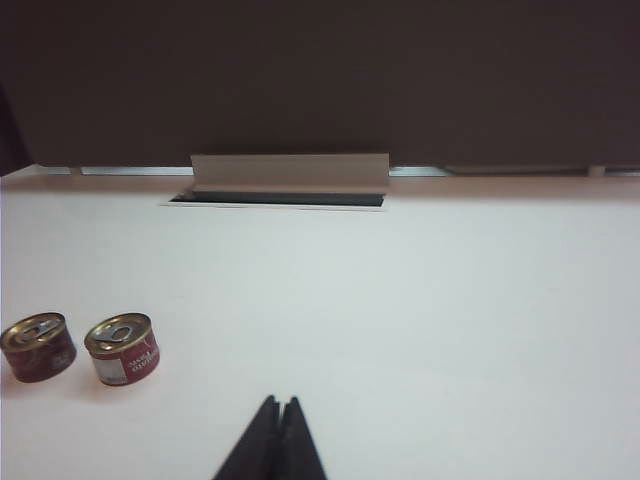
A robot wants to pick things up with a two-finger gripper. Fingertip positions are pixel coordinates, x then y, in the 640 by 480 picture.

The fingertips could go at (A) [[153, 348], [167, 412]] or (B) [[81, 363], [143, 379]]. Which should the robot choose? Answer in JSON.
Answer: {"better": "B", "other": "finger_hits_object"}

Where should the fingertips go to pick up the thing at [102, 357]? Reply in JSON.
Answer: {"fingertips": [[80, 376], [169, 341]]}

